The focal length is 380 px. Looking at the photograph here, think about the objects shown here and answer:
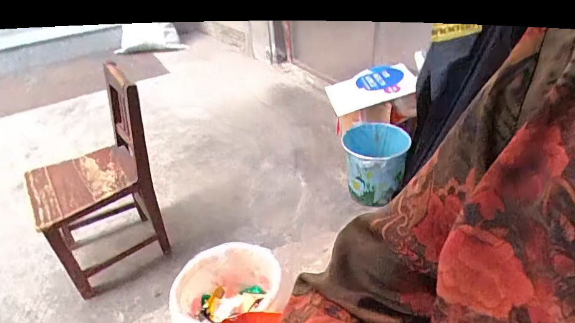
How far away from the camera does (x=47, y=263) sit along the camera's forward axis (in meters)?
1.180

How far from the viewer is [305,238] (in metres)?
1.166

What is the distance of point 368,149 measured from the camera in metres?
1.240

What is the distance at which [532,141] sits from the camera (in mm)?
200

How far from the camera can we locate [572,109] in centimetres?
19.2

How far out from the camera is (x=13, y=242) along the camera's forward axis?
1246mm

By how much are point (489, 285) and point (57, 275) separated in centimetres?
124.9

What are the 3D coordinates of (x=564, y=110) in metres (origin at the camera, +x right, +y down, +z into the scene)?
(0.139, -0.026, 0.193)

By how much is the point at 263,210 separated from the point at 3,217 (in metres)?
0.945

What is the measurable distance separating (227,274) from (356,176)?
1.610 feet

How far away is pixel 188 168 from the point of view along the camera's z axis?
64.06 inches

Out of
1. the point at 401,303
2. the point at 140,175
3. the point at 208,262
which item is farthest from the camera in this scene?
the point at 140,175

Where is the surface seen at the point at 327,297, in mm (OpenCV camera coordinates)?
(32, 110, 312)

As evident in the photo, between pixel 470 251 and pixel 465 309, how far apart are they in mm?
33

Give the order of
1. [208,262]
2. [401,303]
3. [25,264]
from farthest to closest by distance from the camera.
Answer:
[25,264]
[208,262]
[401,303]

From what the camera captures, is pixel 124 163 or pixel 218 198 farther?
pixel 218 198

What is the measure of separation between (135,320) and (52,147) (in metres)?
1.042

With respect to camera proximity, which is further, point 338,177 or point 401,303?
point 338,177

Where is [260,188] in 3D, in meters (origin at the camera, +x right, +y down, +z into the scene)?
(-0.093, 0.093, 1.319)

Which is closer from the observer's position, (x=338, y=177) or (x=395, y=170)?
(x=395, y=170)

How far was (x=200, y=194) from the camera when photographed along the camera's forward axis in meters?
1.425

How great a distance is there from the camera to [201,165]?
1.482m

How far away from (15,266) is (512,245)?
1.380 metres
